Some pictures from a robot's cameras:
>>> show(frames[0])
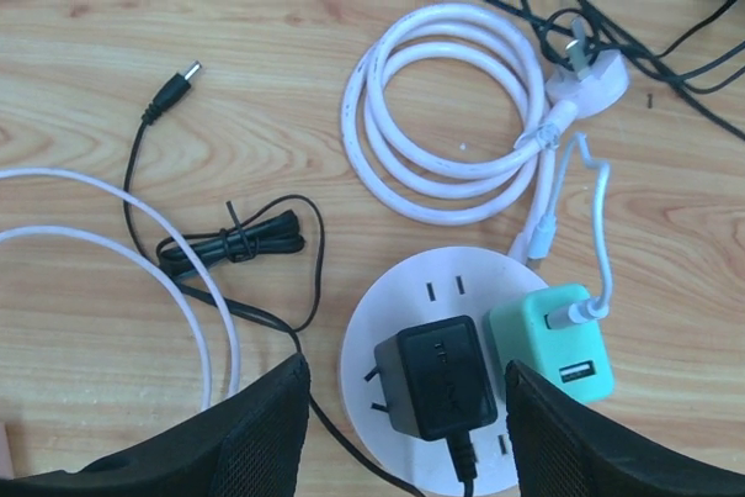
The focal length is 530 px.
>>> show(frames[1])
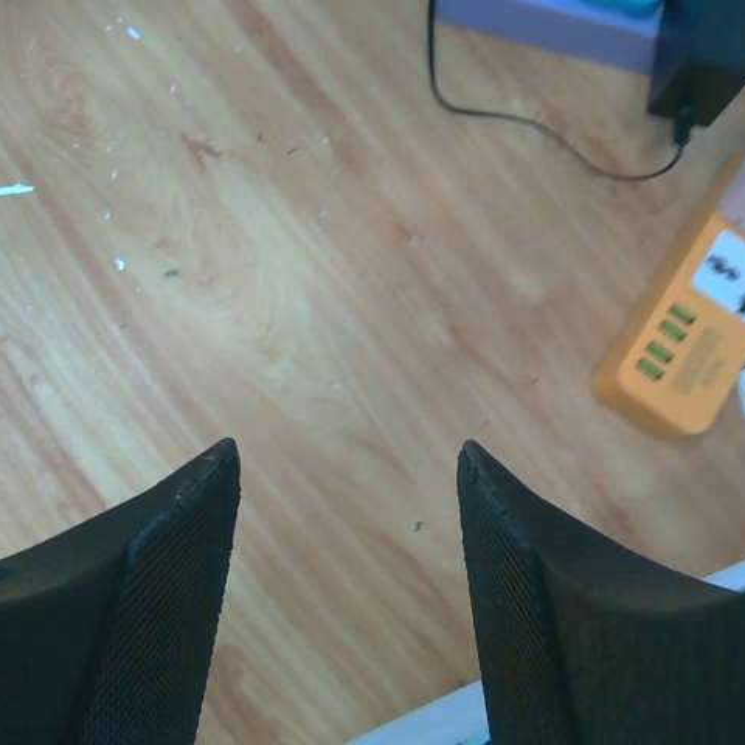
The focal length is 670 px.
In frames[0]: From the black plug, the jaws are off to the right as seen in the photo.
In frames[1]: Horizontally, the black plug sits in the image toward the right.
